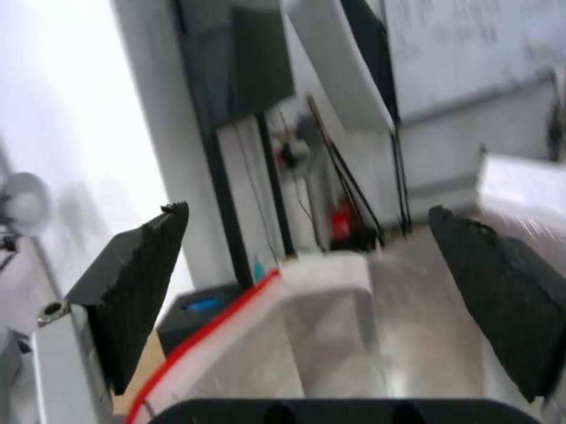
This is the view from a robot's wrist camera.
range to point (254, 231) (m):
1.25
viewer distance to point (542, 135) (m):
2.47
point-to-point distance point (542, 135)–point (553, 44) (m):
0.56
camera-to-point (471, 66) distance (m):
2.35
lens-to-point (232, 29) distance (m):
0.95
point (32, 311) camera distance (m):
0.99
